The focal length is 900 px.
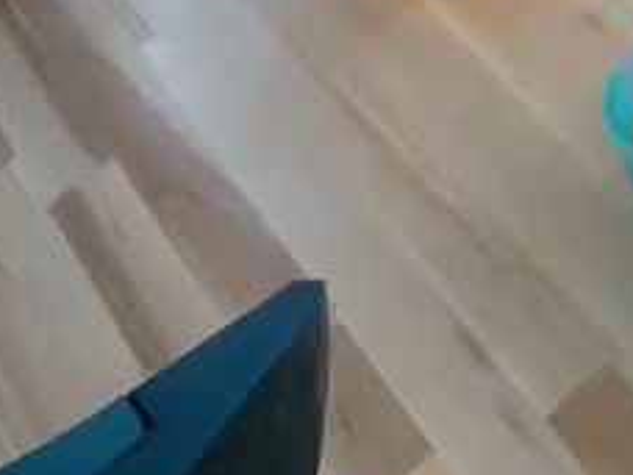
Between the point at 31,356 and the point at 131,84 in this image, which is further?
the point at 131,84

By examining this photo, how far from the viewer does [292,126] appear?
472 millimetres

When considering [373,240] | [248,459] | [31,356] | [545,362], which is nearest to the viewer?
[248,459]

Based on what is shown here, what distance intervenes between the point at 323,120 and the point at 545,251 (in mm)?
135

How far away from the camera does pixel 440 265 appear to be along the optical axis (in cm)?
42.2

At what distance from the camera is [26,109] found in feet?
1.737

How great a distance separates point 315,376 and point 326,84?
38.6 centimetres

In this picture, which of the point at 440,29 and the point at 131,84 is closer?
the point at 440,29

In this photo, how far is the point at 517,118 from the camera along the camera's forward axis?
43.3 cm

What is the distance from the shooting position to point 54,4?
551 mm

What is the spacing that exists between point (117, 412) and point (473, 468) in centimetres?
33.3

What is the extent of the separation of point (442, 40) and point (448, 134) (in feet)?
0.181

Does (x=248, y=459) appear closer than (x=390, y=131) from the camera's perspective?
Yes

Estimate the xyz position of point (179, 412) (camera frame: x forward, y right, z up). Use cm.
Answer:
(7.6, -1.1, -1.4)

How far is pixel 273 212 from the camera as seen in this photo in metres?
0.458

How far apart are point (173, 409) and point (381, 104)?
0.394 metres

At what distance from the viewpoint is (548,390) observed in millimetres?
388

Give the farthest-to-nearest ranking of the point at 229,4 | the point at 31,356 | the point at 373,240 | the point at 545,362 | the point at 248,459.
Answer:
1. the point at 229,4
2. the point at 31,356
3. the point at 373,240
4. the point at 545,362
5. the point at 248,459

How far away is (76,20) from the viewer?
0.541m

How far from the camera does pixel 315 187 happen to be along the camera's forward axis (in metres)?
0.456

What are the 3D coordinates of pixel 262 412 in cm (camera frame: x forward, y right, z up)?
(8.3, -0.4, -1.5)

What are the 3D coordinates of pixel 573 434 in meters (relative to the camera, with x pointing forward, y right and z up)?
(0.379, 0.109, -0.083)

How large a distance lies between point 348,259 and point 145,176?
0.124 meters
